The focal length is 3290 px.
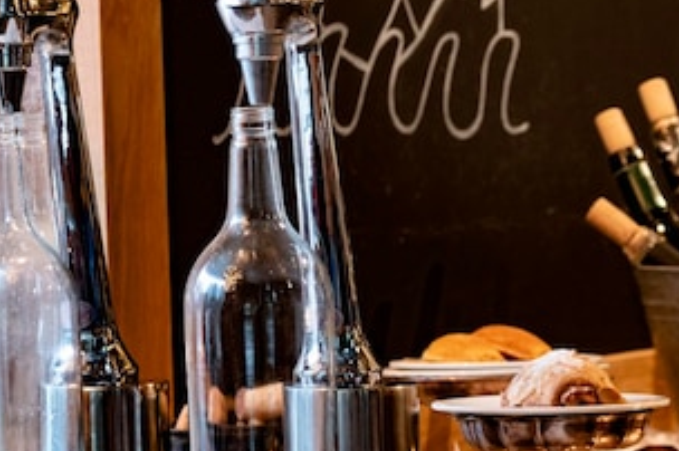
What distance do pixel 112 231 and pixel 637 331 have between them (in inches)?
48.6

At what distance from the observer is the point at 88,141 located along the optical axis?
258 centimetres

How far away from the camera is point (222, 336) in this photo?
2288mm

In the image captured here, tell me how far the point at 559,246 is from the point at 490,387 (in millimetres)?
803

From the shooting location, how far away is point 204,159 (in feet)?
9.70

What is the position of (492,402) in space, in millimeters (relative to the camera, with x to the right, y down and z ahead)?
(117, 136, 2522)

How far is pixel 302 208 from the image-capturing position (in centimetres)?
236

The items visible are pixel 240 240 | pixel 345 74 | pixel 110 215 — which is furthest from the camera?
pixel 345 74

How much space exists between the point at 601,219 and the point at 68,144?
1.07 m

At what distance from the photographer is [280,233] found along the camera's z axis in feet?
7.59

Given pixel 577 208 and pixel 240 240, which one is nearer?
pixel 240 240

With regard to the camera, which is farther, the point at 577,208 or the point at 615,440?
the point at 577,208

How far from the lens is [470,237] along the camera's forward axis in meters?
3.48

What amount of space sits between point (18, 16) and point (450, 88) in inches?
43.1

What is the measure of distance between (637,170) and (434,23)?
0.87 ft

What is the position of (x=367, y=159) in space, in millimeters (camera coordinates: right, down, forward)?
(28, -66, 3292)

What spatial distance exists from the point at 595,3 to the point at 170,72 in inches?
37.3

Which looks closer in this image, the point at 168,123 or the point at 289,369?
the point at 289,369

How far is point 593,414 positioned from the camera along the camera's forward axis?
240 centimetres

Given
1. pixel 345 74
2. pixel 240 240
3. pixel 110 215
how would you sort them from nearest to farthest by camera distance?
pixel 240 240, pixel 110 215, pixel 345 74

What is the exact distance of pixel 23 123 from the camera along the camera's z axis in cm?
265

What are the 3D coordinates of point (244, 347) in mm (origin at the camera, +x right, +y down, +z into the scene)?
(-66, 85, 2292)

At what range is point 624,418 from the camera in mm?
2422
